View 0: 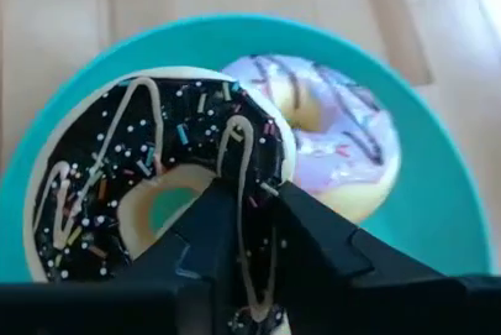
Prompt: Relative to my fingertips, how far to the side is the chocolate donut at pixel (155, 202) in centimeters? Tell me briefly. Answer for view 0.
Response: 2.9 centimetres to the left.

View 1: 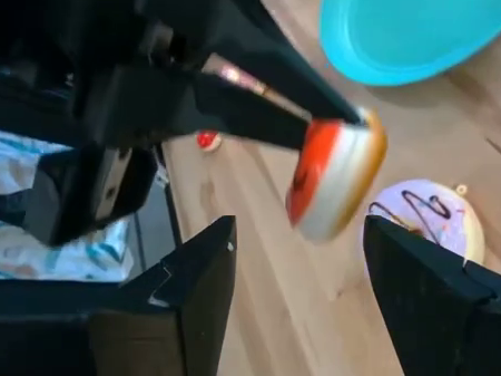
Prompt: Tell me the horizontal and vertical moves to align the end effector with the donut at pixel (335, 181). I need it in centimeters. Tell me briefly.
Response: Approximately 0.8 centimetres to the right and 1.7 centimetres up.

